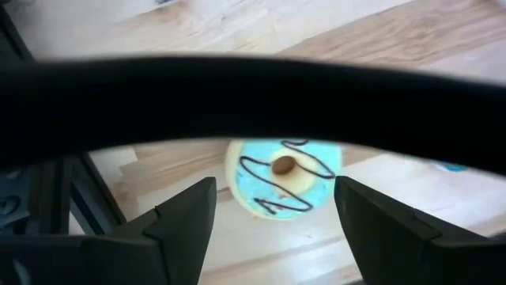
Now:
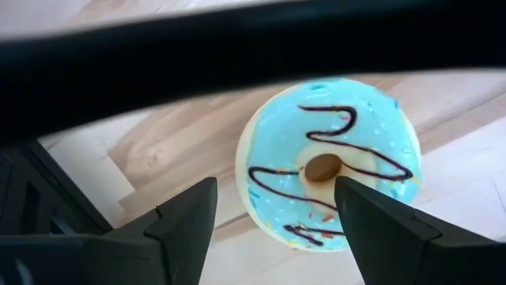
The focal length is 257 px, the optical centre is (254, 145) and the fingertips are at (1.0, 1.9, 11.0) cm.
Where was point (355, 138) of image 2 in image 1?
[309, 150]
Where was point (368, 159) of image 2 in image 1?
[313, 163]
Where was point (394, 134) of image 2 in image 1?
[330, 151]
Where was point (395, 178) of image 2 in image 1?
[325, 177]
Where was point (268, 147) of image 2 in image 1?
[255, 145]
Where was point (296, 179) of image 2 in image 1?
[268, 169]
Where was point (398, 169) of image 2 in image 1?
[328, 172]
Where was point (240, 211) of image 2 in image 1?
[224, 185]
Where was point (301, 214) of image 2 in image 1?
[267, 192]
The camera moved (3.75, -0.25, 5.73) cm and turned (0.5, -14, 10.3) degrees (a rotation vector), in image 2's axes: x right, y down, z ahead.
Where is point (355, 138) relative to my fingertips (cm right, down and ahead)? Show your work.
Match in image 1: (309, 150)
Lens distortion: small
With the camera's turn undone = (309, 150) rotated by (-0.5, 14, -10.3) degrees = (380, 136)
Disparity in x = 380 − 355 = 25 px
Pixels from centre = 380 − 254 = 126 px
Depth = (focal length × move right − pixels from centre × move ahead) / disparity = (257 × 3.75 − 126 × 5.73) / 25 = (963.75 − 721.98) / 25 = 241.77 / 25 = 9.7 cm
Right of the camera = (x − centre x) × depth / focal length = (355 − 254) × 9.7 / 257 = 3.8 cm
Down from the camera = (y − centre y) × depth / focal length = (138 − 145) × 9.7 / 257 = -0.3 cm
From the fingertips = (right, down, depth) − fingertips = (3.8, -0.3, 9.7) − (1.0, 1.9, 11.0) = (2.8, -2.2, -1.3) cm
Between the fingers? no
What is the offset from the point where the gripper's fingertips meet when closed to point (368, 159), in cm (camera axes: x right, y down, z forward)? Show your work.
Match in image 1: (313, 163)
Lens distortion: small
With the camera's turn undone = (313, 163) rotated by (-0.5, 14, -10.3) degrees = (387, 149)
Disparity in x = 387 − 368 = 19 px
Pixels from centre = 387 − 254 = 133 px
Depth = (focal length × move right − pixels from centre × move ahead) / disparity = (257 × 3.75 − 133 × 5.73) / 19 = (963.75 − 762.09) / 19 = 201.66 / 19 = 10.6 cm
Right of the camera = (x − centre x) × depth / focal length = (368 − 254) × 10.6 / 257 = 4.7 cm
Down from the camera = (y − centre y) × depth / focal length = (159 − 145) × 10.6 / 257 = 0.6 cm
From the fingertips = (right, down, depth) − fingertips = (4.7, 0.6, 10.6) − (1.0, 1.9, 11.0) = (3.7, -1.3, -0.4) cm
Between the fingers? maybe
